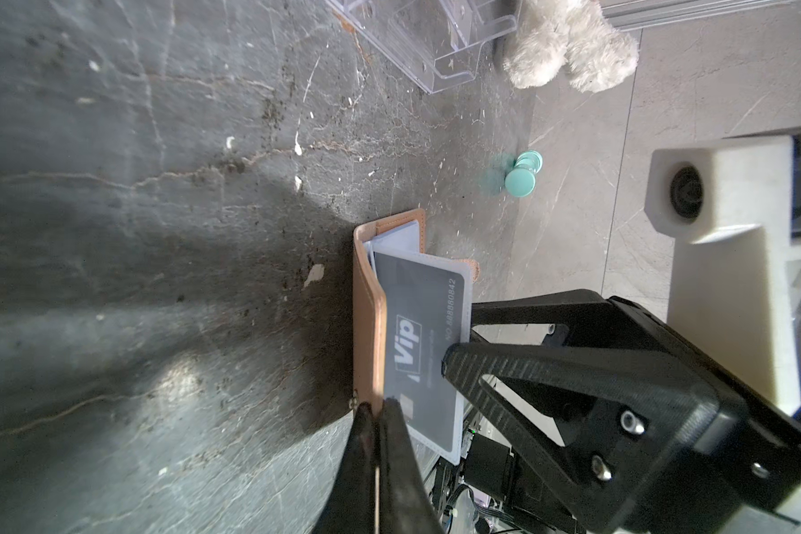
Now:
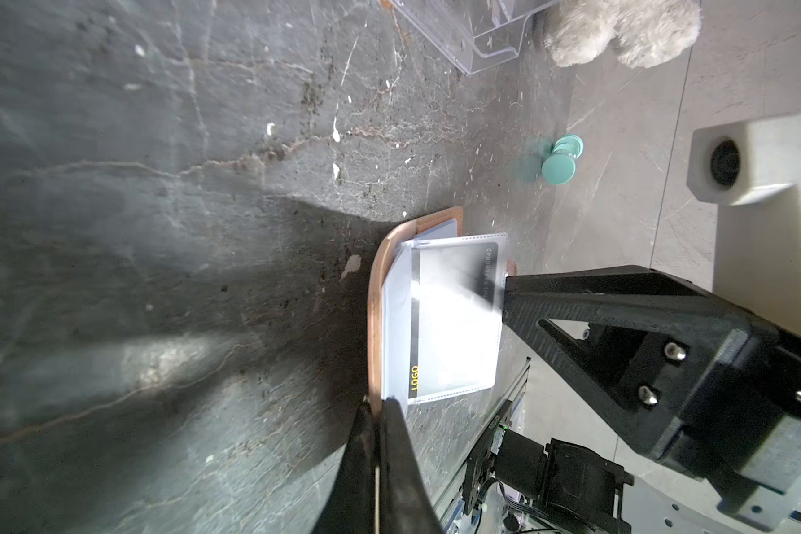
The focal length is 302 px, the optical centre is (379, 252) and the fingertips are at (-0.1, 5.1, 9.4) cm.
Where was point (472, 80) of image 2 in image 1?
[434, 98]
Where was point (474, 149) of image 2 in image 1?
[437, 163]
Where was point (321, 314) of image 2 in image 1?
[282, 323]
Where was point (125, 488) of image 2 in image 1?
[68, 505]
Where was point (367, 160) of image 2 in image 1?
[330, 173]
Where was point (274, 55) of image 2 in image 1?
[235, 73]
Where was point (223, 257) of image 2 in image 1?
[180, 267]
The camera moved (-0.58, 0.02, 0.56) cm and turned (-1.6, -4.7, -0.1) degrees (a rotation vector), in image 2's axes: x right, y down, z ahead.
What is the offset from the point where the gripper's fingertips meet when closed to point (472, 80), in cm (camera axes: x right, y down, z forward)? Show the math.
In image 1: (434, 98)
Lens distortion: small
Corrected for the turn = (434, 98) rotated by (1.6, 4.7, 0.1) degrees = (461, 84)
Parallax in x = 461 - 472 = -11 px
Pixels from centre = 461 - 379 = 82 px
Depth = (focal length × move right - pixels from centre × move ahead) / parallax = (302 × (-0.58) - 82 × 0.56) / (-11) = (-175.16 - 45.92) / (-11) = -221.08 / (-11) = 20.1 cm
Right of the camera ≈ 6.2 cm
Down from the camera ≈ -10.7 cm
From the fingertips = (right, down, depth) - fingertips = (6.2, -10.7, 20.1) - (-0.1, 5.1, 9.4) = (6.3, -15.8, 10.7) cm
Would the fingertips close on that exact spot? no
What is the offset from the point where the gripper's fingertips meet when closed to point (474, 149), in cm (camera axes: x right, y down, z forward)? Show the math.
In image 1: (437, 163)
Lens distortion: small
Corrected for the turn = (437, 163) rotated by (1.6, 4.7, 0.1) degrees = (464, 152)
Parallax in x = 464 - 474 = -10 px
Pixels from centre = 464 - 379 = 85 px
Depth = (focal length × move right - pixels from centre × move ahead) / parallax = (302 × (-0.58) - 85 × 0.56) / (-10) = (-175.16 - 47.6) / (-10) = -222.76 / (-10) = 22.3 cm
Right of the camera ≈ 7.0 cm
Down from the camera ≈ -7.1 cm
From the fingertips = (right, down, depth) - fingertips = (7.0, -7.1, 22.3) - (-0.1, 5.1, 9.4) = (7.1, -12.2, 12.9) cm
Would the fingertips close on that exact spot? no
